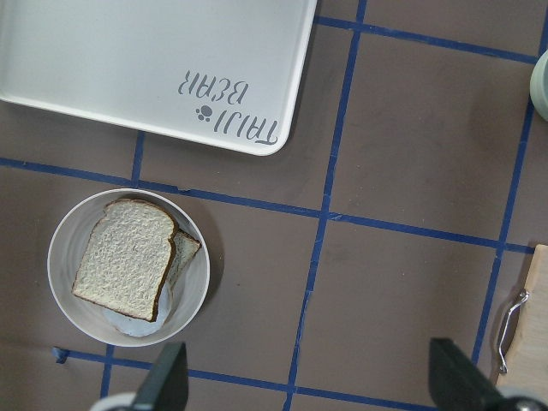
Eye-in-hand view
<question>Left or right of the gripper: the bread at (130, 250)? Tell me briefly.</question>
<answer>Left.</answer>
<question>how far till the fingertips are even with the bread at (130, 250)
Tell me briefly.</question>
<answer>Roughly 32.0 cm.</answer>
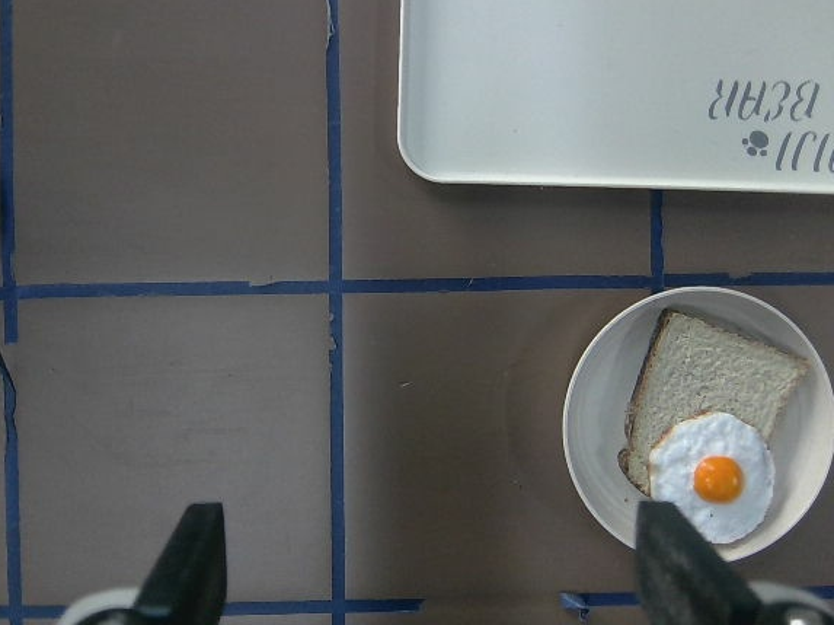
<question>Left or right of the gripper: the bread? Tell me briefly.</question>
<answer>Right.</answer>
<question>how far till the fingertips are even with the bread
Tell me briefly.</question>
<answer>Roughly 31.9 cm.</answer>
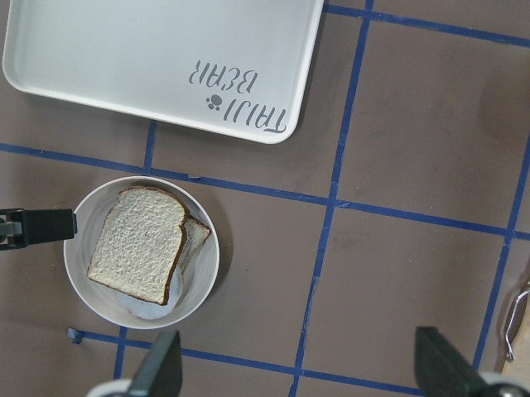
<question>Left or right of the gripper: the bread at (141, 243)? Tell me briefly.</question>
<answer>Left.</answer>
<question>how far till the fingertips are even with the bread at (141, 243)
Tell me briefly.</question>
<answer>Roughly 32.0 cm.</answer>
